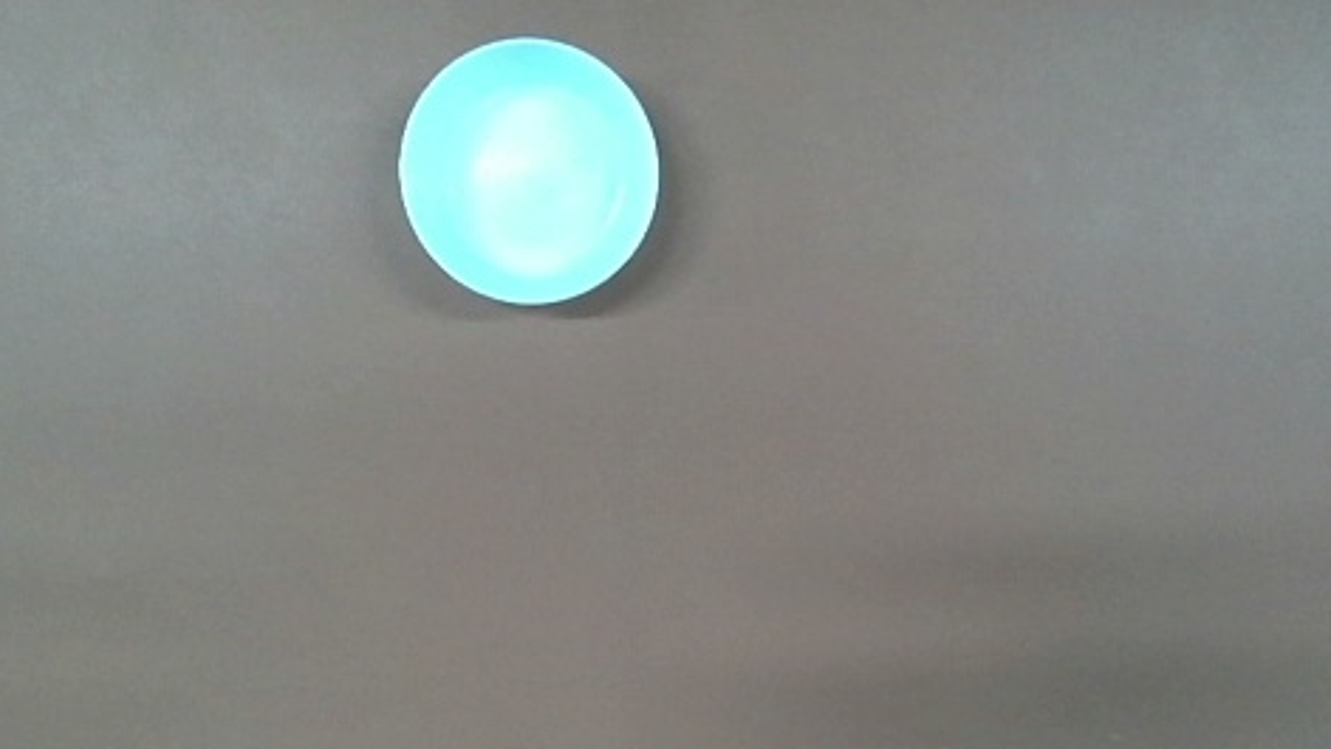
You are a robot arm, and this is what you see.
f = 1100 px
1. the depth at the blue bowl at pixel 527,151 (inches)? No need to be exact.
21 inches.
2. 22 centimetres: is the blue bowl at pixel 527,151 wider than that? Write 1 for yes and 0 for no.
0
